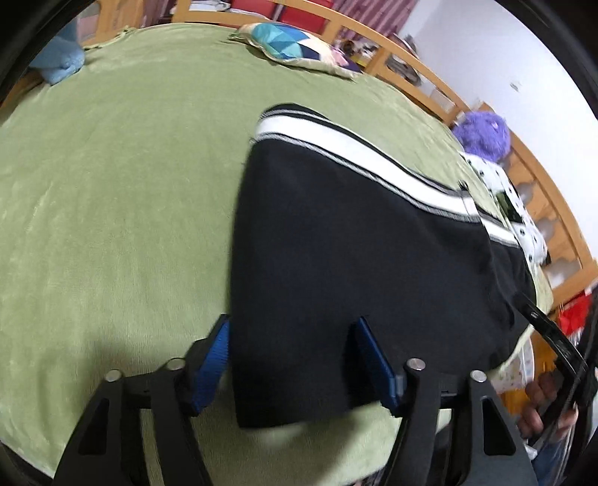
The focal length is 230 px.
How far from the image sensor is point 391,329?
0.465ft

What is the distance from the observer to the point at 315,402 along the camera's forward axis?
0.337 ft

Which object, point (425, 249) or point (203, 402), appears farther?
point (425, 249)

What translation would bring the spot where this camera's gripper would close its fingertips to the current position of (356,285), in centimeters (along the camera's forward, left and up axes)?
(1.3, -3.9, 1.9)

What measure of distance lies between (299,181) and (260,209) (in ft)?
0.125

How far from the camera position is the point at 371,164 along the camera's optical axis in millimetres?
193

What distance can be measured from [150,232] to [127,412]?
0.106m

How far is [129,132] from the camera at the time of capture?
15.3 cm

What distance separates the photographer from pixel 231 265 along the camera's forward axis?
0.132 m

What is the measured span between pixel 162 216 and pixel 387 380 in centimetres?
15.3

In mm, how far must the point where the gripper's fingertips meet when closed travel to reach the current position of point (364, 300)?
46

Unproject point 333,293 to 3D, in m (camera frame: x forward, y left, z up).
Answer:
(0.135, -0.022, -0.019)

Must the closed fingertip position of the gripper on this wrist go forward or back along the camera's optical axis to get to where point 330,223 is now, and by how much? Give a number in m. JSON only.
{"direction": "forward", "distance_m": 0.025}

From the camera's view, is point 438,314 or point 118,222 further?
point 438,314

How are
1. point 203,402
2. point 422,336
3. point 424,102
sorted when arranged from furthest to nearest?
point 424,102
point 422,336
point 203,402

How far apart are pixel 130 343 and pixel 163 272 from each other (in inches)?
1.76

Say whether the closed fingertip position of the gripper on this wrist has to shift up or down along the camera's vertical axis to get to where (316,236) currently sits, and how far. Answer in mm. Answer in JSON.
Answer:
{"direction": "up", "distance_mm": 50}

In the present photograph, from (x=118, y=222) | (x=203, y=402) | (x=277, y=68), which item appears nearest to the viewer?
(x=203, y=402)

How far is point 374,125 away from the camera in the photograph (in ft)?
1.292

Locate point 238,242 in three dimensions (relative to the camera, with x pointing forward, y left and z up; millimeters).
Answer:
(135, 34, 11)

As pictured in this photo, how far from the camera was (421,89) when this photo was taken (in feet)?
4.697

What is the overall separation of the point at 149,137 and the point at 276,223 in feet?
0.512

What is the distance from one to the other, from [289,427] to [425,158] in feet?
1.847

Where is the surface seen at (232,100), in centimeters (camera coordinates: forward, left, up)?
(24.1, 8.4, 21.1)

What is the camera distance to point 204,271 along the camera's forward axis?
0.126 meters

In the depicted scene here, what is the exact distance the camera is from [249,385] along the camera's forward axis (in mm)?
100

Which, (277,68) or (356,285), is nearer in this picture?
(356,285)
